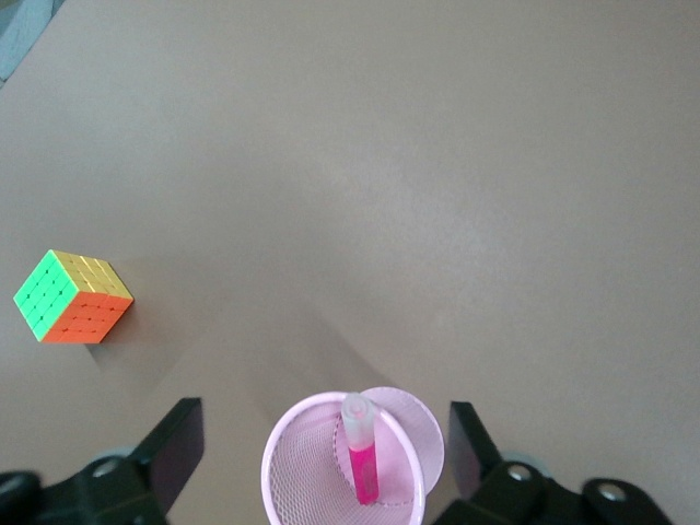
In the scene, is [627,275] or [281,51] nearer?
[627,275]

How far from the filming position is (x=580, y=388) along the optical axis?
0.271 m

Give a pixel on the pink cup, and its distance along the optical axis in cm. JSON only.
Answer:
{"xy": [293, 471], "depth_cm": 25.6}

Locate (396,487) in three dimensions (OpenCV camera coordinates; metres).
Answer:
(0.030, 0.151, 0.290)

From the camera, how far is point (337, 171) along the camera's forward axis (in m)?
0.361

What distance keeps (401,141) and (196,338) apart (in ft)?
0.811

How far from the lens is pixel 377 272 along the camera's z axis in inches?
13.08

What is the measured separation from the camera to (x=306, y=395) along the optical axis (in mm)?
334

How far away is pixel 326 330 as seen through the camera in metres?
0.338

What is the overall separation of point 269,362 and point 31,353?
289 millimetres

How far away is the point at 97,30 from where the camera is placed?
507 millimetres

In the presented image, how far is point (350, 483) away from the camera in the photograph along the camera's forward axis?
302mm

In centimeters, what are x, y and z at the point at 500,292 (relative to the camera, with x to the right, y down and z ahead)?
(10.4, 1.8, 29.9)

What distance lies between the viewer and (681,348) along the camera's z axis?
0.257 m

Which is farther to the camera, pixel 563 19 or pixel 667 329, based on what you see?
pixel 563 19

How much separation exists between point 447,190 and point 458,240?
0.040m

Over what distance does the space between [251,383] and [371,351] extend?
0.355 ft

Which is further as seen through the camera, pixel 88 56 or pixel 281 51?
pixel 88 56
